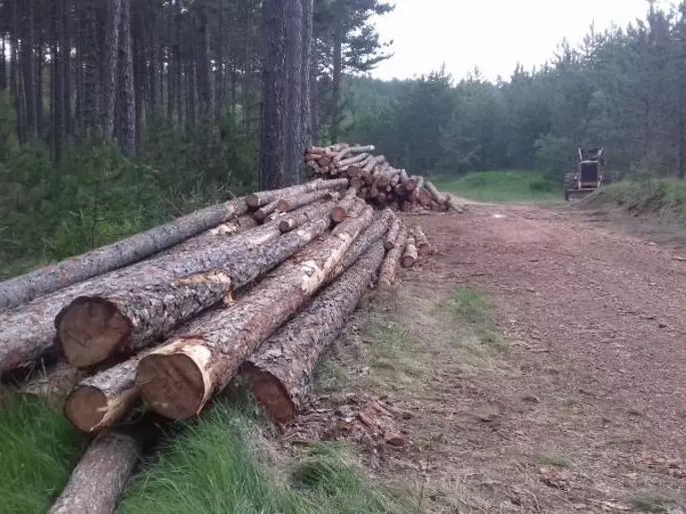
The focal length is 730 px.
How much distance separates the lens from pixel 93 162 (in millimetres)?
8749

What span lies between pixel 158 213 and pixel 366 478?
7.46 meters

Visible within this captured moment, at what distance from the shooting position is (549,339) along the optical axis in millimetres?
6861

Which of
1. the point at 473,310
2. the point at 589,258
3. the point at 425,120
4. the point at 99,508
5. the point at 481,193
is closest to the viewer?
the point at 99,508

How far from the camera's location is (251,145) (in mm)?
14991

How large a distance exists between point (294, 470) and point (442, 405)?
64.4 inches

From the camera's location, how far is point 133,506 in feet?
10.7

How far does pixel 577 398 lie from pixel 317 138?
2544cm

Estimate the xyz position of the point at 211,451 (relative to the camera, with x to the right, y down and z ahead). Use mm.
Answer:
(-648, 956, 3603)

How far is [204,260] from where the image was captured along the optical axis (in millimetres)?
5868

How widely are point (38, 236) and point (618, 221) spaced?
1430 centimetres

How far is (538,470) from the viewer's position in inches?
163

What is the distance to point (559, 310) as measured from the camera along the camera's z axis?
794cm

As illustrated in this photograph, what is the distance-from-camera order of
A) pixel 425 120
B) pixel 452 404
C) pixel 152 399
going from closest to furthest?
pixel 152 399, pixel 452 404, pixel 425 120

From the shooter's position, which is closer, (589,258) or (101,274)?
(101,274)

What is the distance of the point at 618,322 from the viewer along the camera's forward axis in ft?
24.6

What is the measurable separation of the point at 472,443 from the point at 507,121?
1964 inches

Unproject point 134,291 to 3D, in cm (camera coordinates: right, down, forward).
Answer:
(-124, 20, 437)

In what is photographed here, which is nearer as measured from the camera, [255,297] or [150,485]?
[150,485]

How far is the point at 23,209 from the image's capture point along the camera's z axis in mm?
8223

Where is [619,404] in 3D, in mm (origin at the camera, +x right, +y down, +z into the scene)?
(2007, 1071, 5305)

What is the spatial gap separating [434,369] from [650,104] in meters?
28.2

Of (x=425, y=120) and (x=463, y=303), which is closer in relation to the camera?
(x=463, y=303)
